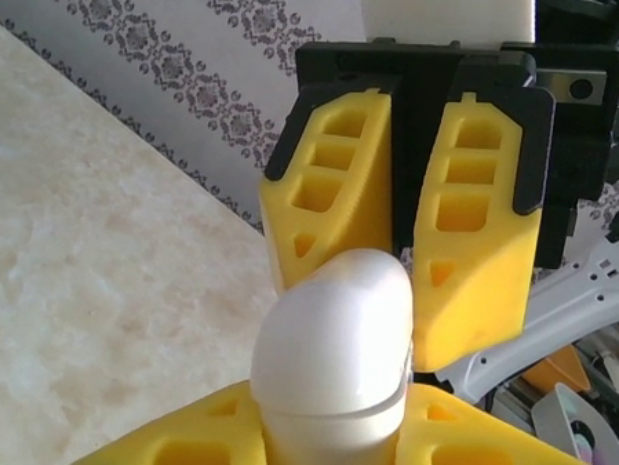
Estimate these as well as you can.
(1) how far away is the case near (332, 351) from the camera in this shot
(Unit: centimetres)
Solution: 7.3 centimetres
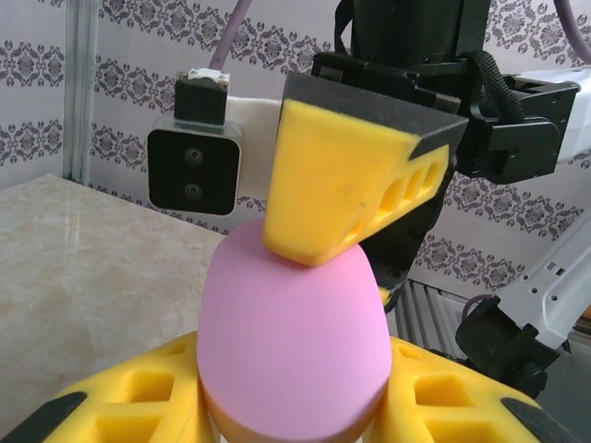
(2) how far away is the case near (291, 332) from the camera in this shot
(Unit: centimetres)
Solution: 7.1 centimetres
